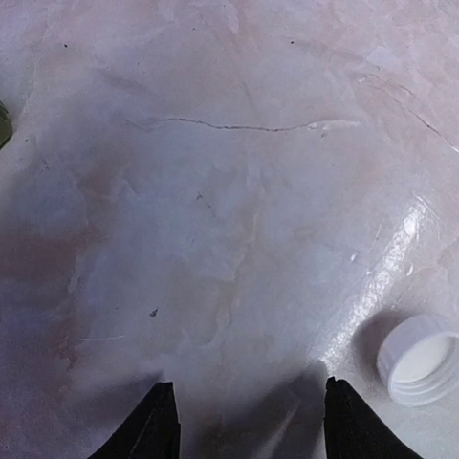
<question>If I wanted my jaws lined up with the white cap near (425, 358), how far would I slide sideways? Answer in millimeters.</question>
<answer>62 mm to the right.</answer>
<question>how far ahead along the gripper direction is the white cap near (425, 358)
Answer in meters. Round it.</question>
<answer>0.01 m.</answer>
